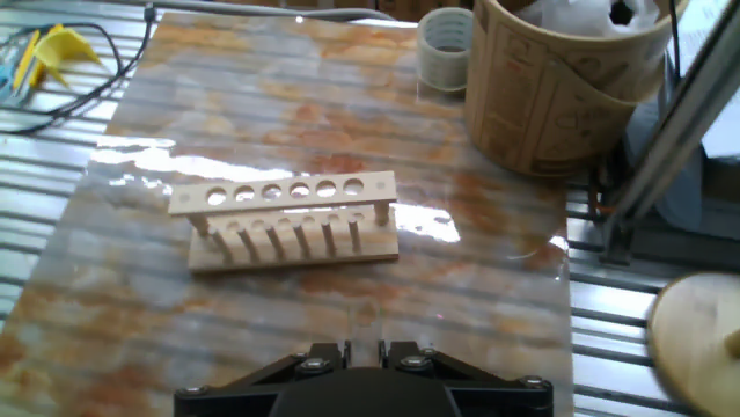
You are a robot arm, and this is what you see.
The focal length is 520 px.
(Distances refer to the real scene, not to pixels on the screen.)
Question: How far would I have to move to get from point (x=108, y=349) to point (x=75, y=382) in a straight line? Roughly is fine. Tell me briefly.
Answer: About 4 cm, straight-line.

Question: distance camera point (x=615, y=272)
Roughly is fine. Tell me briefly.
Answer: It's roughly 58 cm from the lens.

Question: What's the camera's distance to point (x=75, y=382)? Roughly is fine. Tell me briefly.
Answer: That's 54 cm.

